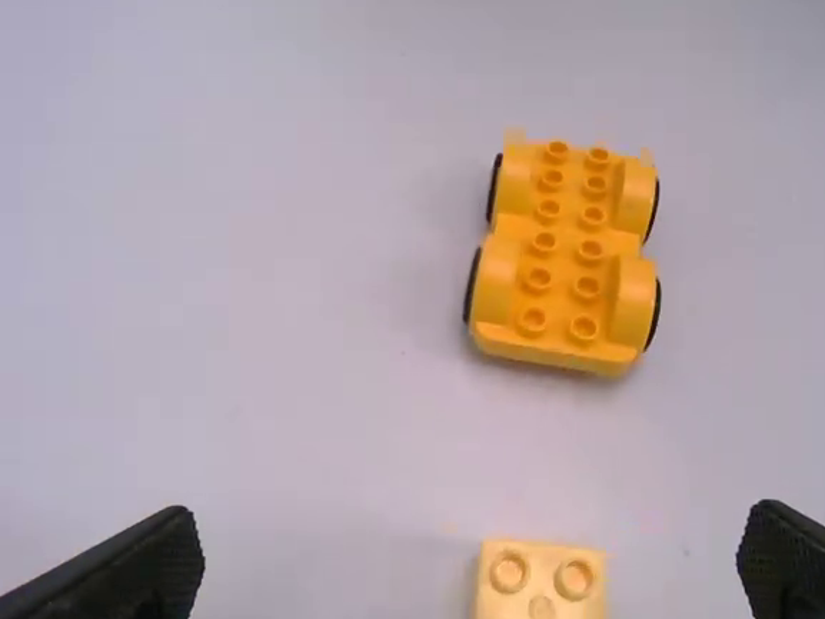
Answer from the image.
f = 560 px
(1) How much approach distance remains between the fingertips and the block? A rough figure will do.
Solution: around 2 cm
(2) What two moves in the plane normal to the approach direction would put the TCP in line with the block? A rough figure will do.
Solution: right 2 cm, down 5 cm
